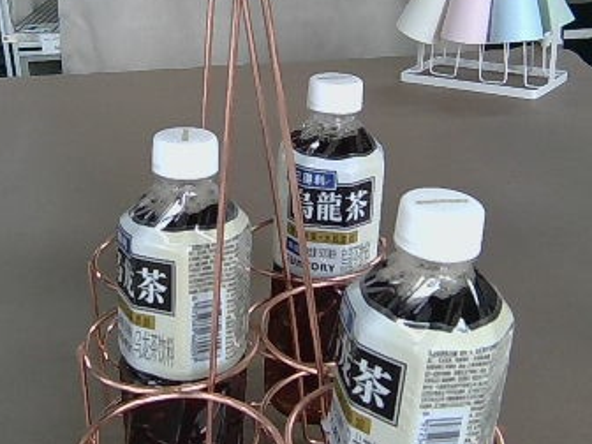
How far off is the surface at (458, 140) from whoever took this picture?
~1069 mm
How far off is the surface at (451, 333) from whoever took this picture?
~321 mm
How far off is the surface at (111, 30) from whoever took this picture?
~2016 mm
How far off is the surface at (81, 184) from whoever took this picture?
~964 mm
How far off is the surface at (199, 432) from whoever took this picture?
~426 mm
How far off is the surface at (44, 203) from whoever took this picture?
~910 mm
